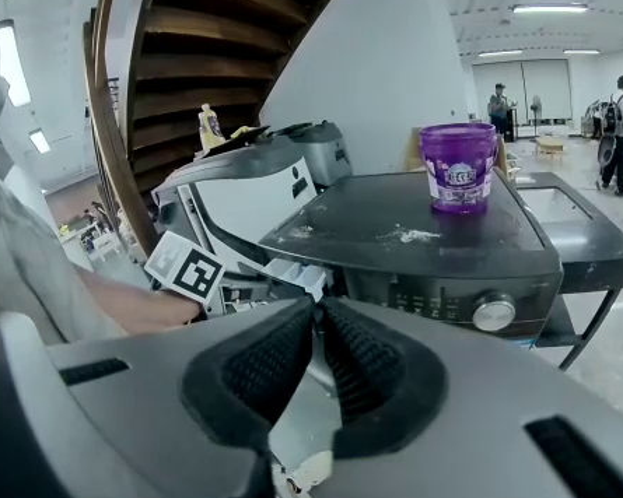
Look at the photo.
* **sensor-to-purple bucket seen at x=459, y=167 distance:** 33.9 centimeters.
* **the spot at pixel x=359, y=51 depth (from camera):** 112.5 centimeters.
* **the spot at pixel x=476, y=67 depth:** 293.7 centimeters.
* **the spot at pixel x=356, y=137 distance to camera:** 154.3 centimeters.
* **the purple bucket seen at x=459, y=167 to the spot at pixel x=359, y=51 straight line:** 154.8 centimeters.
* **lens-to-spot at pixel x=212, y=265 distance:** 28.0 centimeters.
